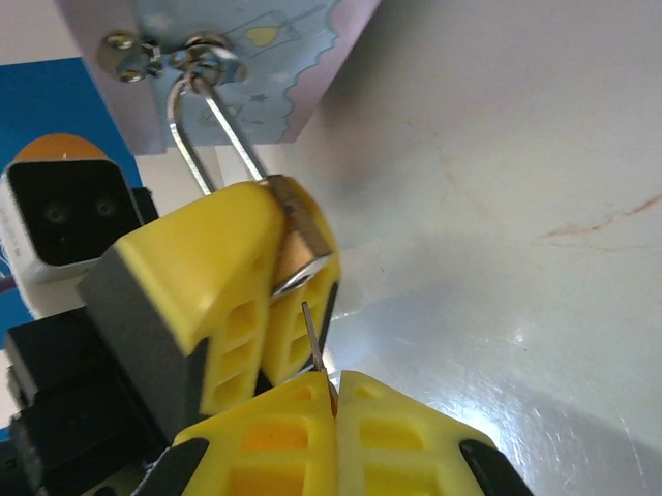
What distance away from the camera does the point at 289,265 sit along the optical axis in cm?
9.9

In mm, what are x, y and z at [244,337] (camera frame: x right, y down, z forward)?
(-21, 22, 101)

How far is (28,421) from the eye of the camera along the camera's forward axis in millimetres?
111

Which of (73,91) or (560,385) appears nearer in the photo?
(560,385)

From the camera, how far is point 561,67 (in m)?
0.083

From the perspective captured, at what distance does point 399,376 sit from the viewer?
0.674 ft

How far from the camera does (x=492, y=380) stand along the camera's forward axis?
13.4 centimetres

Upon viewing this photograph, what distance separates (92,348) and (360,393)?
0.308 feet

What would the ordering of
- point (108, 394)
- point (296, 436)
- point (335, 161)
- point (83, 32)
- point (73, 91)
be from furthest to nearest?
point (73, 91), point (335, 161), point (108, 394), point (83, 32), point (296, 436)

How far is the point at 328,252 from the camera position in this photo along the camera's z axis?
9.9 cm

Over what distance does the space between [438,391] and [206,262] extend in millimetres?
123

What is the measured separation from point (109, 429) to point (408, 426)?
3.71 inches

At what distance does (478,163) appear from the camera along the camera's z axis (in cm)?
11.3

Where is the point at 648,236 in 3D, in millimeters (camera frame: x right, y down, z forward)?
(60, -2, 76)

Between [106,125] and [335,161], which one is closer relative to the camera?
[335,161]

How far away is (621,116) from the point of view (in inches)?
2.94

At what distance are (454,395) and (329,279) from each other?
7.8cm

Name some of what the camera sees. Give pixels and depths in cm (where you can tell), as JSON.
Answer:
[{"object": "key", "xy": [312, 344]}, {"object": "padlock", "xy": [307, 245], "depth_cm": 9.7}]
